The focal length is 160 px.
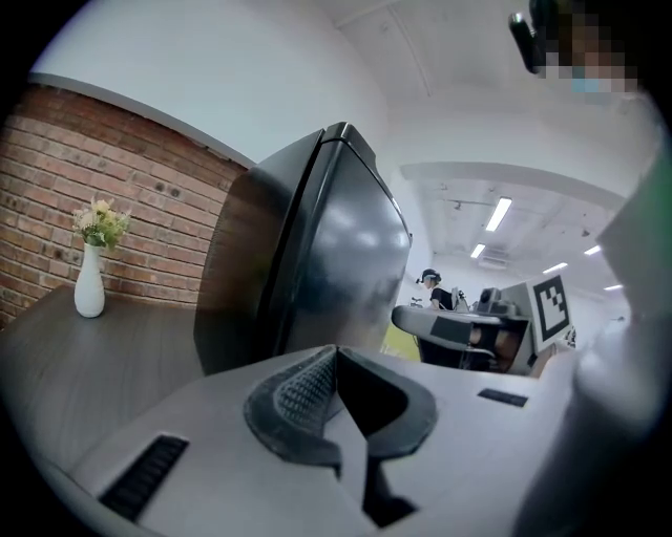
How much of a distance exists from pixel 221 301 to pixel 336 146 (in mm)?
282

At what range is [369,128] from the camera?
1.10 metres

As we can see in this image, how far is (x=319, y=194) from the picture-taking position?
0.478 feet

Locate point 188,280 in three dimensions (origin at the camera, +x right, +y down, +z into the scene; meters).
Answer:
(-0.647, 0.059, 0.552)

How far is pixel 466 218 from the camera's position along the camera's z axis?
2923 millimetres

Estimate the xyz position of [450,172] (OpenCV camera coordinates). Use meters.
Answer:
(0.989, -0.813, 1.061)

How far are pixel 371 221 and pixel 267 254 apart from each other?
5.68 inches

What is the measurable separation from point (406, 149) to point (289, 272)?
5.492 ft

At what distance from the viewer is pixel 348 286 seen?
0.21m

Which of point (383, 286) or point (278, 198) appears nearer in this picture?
point (278, 198)

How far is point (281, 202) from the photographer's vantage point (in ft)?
0.56

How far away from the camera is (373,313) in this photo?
1.001 feet

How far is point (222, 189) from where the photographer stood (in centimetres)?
59.3

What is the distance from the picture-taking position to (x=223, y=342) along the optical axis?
0.20 meters

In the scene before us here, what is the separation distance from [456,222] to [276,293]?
14.579 ft

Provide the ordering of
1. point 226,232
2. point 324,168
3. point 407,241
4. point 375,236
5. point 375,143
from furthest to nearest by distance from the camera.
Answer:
1. point 375,143
2. point 407,241
3. point 226,232
4. point 375,236
5. point 324,168

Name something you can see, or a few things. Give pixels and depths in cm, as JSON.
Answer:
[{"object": "fridge", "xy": [314, 262], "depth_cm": 15.3}]

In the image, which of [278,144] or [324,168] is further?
[278,144]
